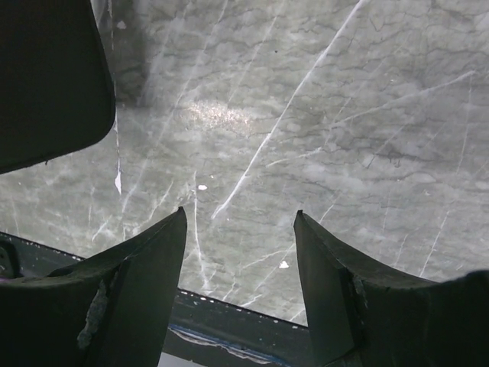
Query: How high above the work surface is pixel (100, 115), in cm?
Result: 3.9
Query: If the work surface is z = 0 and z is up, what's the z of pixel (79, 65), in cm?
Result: 4.9
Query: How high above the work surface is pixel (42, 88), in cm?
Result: 7.6
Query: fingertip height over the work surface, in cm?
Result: 10.4
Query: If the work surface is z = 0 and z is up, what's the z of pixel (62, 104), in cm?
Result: 6.7
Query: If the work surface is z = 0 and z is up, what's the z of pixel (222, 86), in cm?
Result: 0.0
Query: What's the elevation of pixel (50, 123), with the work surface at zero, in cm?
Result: 7.6
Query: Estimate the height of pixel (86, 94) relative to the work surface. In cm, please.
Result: 4.8
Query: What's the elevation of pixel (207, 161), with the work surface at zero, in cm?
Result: 0.0
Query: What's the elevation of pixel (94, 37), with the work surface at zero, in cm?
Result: 3.3
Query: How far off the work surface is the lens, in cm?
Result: 22.6
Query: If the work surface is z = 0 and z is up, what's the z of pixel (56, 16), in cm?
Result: 5.8
